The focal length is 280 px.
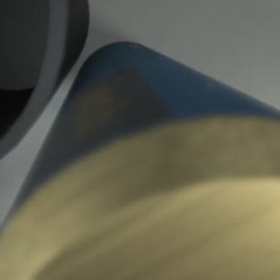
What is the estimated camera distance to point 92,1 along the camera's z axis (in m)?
0.136

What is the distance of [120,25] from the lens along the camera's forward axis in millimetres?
142

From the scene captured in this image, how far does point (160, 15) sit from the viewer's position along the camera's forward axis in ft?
0.467

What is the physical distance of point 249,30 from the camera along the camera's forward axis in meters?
0.151

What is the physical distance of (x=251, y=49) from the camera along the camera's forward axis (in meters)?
0.155

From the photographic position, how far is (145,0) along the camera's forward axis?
139 millimetres

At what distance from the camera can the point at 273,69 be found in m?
0.161
